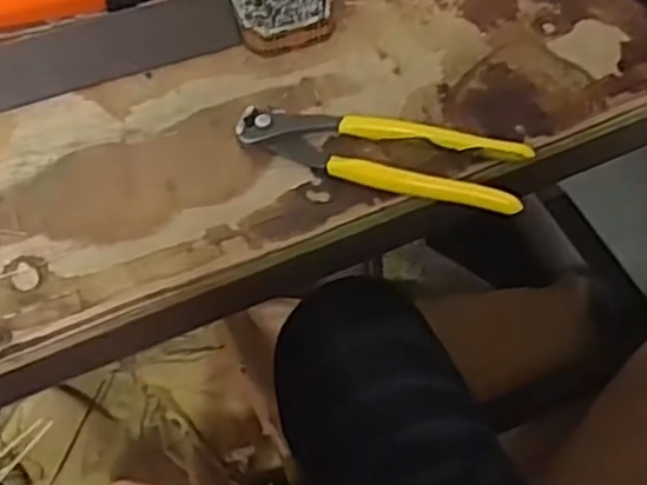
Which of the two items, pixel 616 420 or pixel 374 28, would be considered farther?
pixel 616 420

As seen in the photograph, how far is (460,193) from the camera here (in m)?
0.426

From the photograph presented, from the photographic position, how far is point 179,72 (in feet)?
1.638

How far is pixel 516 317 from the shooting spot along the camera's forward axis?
1.120 meters

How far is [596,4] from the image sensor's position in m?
0.507

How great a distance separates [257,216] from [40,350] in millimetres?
134

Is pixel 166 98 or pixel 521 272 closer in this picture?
pixel 166 98

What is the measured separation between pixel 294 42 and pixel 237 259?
0.153m

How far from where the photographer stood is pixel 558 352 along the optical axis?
42.34 inches

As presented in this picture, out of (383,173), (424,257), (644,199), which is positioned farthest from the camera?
(424,257)

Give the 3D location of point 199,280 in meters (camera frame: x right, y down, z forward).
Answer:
(-0.066, 0.020, 0.423)

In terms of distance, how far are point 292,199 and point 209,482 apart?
67.6 cm

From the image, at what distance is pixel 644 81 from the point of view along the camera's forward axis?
1.543 ft

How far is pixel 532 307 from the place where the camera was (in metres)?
1.100

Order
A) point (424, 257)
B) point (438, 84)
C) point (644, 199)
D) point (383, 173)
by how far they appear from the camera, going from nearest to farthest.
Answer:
point (383, 173) → point (438, 84) → point (644, 199) → point (424, 257)

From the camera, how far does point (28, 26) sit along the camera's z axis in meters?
0.524

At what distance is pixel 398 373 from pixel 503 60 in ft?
0.664

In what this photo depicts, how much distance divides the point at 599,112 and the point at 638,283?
0.535 metres

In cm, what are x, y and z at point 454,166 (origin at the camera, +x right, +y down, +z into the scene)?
(7.4, -4.3, 44.5)

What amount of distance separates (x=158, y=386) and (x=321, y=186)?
69.4cm

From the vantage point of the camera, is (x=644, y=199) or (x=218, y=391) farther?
(x=218, y=391)

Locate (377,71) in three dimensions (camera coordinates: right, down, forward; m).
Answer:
(0.034, -0.106, 0.490)

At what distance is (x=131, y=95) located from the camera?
1.619 feet
